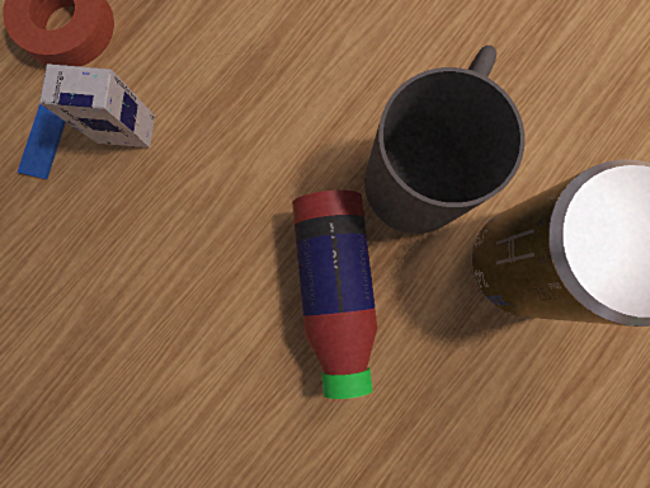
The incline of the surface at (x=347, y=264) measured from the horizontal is 19°.
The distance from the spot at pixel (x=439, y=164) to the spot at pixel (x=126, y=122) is 8.2 in.
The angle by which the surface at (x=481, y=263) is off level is 90°.
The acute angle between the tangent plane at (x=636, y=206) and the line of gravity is 90°.
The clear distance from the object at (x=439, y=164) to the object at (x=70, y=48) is 8.2 in.
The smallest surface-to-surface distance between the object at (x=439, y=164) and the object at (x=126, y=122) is 6.0 in.
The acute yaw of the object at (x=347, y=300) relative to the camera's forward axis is 5°.
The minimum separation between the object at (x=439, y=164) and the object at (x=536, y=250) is 0.7 in.
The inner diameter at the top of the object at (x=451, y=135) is 2.7 in.
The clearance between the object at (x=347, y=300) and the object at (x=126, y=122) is 4.4 in.
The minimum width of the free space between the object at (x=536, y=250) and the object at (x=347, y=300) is 2.8 in.
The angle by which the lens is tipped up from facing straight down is 8°.
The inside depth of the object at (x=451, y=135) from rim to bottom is 3.4 in.
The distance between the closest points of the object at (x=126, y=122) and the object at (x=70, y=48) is 1.5 in.
